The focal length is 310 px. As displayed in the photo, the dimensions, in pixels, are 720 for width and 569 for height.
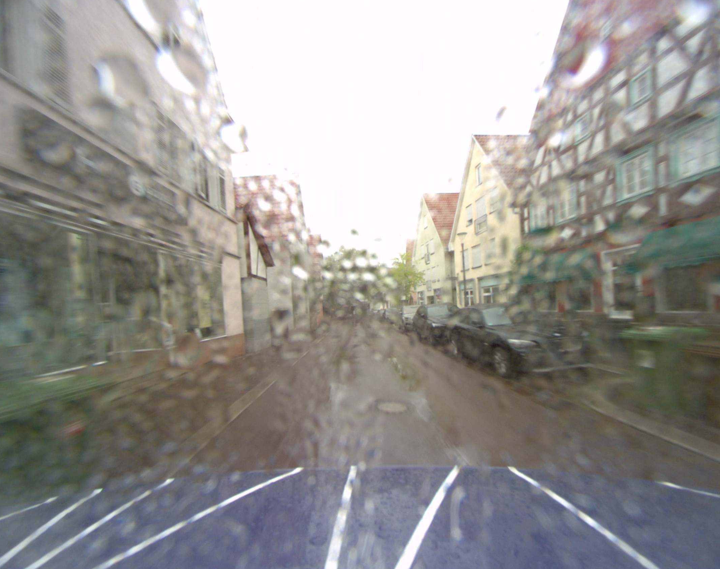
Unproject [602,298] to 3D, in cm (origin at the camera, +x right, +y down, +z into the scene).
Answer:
(830, 51, 1065)

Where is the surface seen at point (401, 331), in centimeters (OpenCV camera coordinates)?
(265, 306, 1947)

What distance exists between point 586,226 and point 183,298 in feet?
44.0

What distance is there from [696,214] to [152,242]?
1293 centimetres

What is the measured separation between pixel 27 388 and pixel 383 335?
14.4 m

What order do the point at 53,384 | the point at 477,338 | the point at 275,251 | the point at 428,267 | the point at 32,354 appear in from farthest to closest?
1. the point at 428,267
2. the point at 275,251
3. the point at 477,338
4. the point at 32,354
5. the point at 53,384

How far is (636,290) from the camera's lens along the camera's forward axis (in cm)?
940

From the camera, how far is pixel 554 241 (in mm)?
12706

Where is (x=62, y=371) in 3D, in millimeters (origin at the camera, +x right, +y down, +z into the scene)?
(-4663, 1361, 4615)

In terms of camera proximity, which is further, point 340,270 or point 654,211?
point 340,270

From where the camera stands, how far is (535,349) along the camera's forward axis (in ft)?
18.5

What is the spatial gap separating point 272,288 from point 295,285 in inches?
61.2

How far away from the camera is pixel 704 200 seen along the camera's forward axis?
25.8 feet

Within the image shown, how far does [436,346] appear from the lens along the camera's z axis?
39.2 feet

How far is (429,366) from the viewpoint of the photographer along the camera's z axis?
316 inches

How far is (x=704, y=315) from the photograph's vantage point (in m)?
7.87

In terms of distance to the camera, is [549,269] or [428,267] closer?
[549,269]

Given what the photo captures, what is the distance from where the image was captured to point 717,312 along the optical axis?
7568mm

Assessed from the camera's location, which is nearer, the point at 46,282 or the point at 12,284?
the point at 12,284

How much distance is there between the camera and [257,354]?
443 inches

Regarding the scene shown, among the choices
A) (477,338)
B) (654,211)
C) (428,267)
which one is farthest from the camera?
(428,267)

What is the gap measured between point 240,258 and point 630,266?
1208cm

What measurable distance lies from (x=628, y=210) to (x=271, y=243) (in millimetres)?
15679
